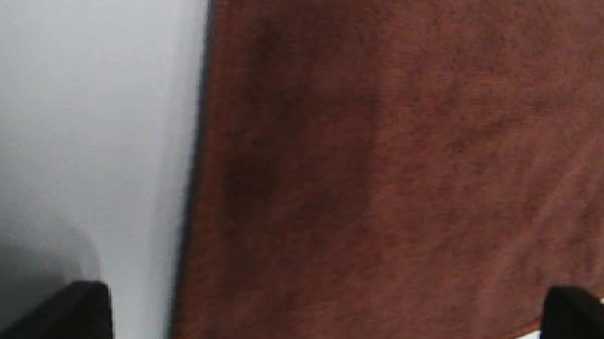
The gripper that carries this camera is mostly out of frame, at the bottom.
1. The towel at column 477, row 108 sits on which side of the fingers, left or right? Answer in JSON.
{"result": "right"}
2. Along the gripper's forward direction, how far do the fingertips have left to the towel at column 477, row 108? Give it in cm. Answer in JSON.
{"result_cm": 8.5}
